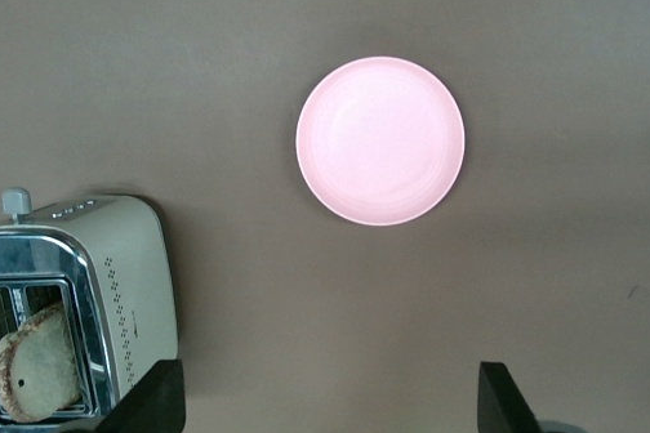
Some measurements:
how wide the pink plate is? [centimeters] 19.8 centimeters.
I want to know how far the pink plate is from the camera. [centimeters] 60.9 centimeters.
